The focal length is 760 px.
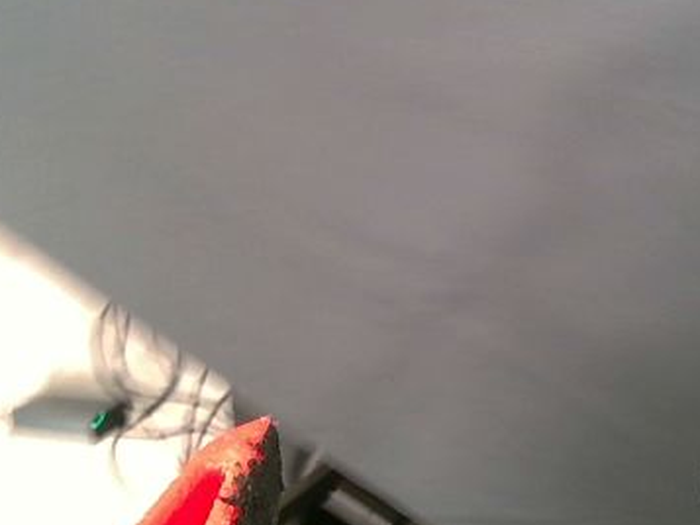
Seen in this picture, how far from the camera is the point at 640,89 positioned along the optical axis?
0.183 metres

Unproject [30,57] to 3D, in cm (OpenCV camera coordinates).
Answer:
(-10.6, -6.9, 26.5)

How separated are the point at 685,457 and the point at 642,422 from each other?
1.5 cm

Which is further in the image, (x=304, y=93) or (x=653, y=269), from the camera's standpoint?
(x=304, y=93)

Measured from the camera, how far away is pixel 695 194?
0.184 m

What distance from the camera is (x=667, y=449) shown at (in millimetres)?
203

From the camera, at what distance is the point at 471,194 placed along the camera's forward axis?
0.210 metres

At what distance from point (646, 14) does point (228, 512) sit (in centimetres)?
15.7

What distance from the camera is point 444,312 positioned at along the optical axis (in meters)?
0.223

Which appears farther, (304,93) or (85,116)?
(85,116)

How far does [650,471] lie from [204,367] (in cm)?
14.9

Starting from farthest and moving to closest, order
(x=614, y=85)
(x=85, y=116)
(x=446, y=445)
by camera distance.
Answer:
(x=85, y=116)
(x=446, y=445)
(x=614, y=85)

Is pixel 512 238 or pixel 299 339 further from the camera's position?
pixel 299 339

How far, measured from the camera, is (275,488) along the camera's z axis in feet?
0.303

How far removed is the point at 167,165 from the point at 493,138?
0.357 ft

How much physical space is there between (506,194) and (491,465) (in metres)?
0.084

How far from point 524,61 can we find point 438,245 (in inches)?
2.24

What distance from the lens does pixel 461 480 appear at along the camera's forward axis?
234 millimetres

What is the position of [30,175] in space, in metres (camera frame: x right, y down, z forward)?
(-0.112, -0.031, 0.279)

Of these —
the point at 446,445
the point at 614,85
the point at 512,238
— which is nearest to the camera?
the point at 614,85

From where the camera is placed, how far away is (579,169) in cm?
19.5

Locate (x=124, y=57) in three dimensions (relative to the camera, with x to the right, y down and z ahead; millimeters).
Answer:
(-71, -65, 249)

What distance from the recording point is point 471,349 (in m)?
0.222
